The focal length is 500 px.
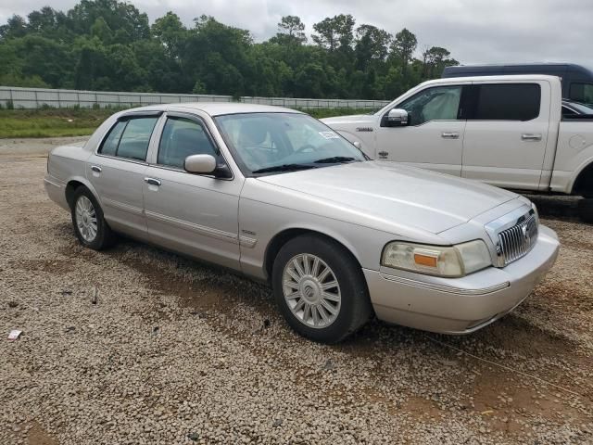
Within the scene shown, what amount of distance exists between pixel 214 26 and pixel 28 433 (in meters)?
81.6

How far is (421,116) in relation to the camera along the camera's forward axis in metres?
7.17

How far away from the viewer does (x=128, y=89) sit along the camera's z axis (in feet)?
227

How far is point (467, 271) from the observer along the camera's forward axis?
2777 mm

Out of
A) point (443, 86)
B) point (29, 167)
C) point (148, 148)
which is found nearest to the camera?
point (148, 148)

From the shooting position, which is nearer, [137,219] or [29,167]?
[137,219]

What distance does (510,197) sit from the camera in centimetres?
364

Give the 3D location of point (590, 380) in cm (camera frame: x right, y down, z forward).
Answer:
(169, 91, 290)

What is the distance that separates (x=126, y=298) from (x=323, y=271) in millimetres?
1824

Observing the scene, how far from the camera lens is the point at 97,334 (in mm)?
3465

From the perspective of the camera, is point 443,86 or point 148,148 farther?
point 443,86

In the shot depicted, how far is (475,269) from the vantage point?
2818 mm

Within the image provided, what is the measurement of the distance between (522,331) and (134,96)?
149 feet

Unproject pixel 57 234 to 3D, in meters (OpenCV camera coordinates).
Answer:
(-2.79, 0.14, 5.91)

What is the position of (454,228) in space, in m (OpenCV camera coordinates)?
(0.90, 0.03, 2.88)

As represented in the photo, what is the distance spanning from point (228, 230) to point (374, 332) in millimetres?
1255

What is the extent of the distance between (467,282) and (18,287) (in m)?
3.61

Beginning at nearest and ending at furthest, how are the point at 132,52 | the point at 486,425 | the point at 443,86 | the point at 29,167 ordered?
the point at 486,425 → the point at 443,86 → the point at 29,167 → the point at 132,52

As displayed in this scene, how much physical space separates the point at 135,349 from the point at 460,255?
6.89ft

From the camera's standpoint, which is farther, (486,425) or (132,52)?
(132,52)

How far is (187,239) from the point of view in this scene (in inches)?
158

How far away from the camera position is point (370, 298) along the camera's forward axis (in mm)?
3002

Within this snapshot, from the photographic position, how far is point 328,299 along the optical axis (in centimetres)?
317
